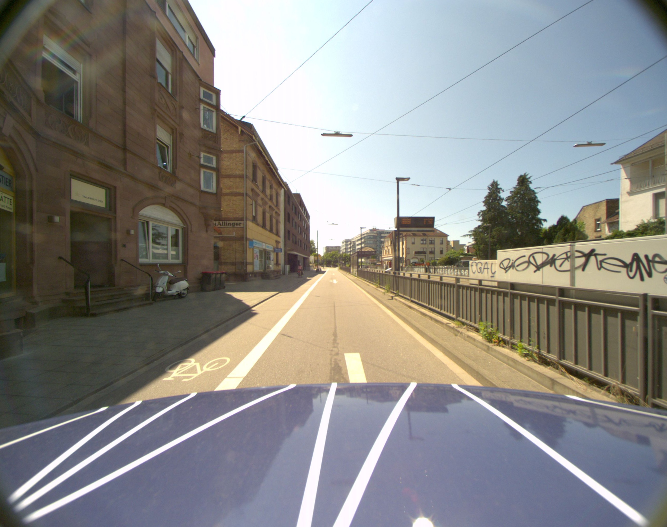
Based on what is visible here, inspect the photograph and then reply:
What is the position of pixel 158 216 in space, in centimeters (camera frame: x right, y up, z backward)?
(-746, 211, -992)

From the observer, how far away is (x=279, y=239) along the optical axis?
31.5 metres

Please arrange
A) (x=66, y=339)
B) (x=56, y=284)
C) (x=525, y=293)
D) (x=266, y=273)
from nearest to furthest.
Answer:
(x=525, y=293) < (x=66, y=339) < (x=56, y=284) < (x=266, y=273)

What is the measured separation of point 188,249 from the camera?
11657 mm

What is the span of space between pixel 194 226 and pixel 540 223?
158 feet

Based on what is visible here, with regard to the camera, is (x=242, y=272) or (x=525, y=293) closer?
(x=525, y=293)

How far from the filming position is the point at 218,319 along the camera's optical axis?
710cm

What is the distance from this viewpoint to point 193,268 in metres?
12.1

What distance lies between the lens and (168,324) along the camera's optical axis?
6.31 m

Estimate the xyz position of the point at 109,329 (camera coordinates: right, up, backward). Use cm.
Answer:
(-545, -153, -567)

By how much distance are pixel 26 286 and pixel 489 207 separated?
5033 cm

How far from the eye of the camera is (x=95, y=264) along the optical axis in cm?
768

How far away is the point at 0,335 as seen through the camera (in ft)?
11.7

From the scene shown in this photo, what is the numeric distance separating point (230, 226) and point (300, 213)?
108ft

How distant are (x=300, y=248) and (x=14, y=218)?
151 ft

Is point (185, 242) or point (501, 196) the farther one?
point (501, 196)

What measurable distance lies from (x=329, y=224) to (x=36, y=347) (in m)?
37.2

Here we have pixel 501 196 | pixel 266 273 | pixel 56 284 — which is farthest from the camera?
pixel 501 196

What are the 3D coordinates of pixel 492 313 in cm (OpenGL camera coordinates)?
(242, -72, -361)

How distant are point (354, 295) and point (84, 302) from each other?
31.9ft

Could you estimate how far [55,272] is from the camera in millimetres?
6051

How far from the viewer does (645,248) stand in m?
18.0

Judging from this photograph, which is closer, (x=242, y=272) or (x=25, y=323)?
(x=25, y=323)
